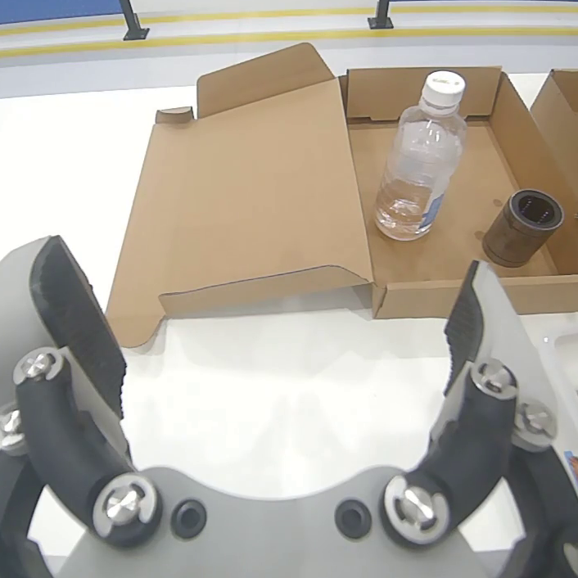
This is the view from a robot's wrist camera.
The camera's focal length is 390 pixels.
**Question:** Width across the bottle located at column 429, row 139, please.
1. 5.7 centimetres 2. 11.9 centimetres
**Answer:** 1. 5.7 centimetres

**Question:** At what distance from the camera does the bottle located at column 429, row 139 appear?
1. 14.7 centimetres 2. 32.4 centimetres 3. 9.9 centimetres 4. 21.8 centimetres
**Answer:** 2. 32.4 centimetres

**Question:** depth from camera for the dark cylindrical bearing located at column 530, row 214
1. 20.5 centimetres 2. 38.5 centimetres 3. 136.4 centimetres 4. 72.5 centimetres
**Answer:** 2. 38.5 centimetres

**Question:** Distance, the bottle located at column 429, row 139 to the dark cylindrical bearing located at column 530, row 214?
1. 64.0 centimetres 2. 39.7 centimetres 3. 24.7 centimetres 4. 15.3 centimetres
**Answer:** 4. 15.3 centimetres

